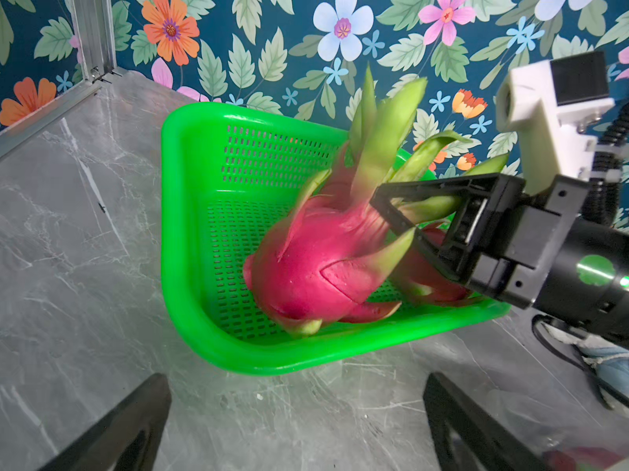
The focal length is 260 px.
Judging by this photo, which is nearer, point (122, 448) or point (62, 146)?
point (122, 448)

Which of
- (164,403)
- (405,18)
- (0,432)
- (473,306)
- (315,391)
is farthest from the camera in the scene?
(405,18)

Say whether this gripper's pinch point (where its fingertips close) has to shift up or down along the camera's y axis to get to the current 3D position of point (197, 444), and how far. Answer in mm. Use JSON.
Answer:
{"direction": "down", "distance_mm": 97}

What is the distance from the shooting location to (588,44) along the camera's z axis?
1.364ft

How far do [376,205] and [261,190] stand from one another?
21.4 centimetres

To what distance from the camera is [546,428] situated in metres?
0.356

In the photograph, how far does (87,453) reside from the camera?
0.059 meters

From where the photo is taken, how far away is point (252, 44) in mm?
423

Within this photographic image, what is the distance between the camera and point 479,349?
0.389 meters

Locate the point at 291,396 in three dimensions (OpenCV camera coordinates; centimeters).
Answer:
(-2.2, 13.9, 24.2)

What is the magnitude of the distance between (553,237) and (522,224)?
16mm

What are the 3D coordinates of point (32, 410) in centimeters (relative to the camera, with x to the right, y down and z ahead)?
(-18.8, 11.0, 16.5)

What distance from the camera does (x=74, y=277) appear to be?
0.219 metres

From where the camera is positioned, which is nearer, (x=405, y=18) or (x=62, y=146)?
(x=62, y=146)

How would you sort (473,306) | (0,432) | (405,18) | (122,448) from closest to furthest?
(122,448) < (0,432) < (473,306) < (405,18)

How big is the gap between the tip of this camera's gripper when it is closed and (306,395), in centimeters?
17.9

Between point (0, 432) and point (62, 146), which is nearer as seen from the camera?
point (0, 432)

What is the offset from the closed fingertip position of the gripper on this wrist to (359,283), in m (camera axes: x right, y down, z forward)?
(0.036, -0.019, 0.092)

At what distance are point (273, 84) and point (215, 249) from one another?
31.7 centimetres

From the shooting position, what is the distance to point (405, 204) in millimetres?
201

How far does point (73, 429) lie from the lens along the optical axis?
168 millimetres

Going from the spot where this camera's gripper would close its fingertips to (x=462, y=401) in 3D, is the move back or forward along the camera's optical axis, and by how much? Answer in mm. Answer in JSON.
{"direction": "back", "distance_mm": 17}

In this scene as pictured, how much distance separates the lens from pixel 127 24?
0.404 meters

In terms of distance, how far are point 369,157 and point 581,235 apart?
129mm

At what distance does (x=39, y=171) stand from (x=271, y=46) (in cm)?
35.3

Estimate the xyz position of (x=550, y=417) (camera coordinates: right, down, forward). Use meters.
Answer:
(0.317, 0.229, 0.369)

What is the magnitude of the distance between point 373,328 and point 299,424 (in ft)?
0.359
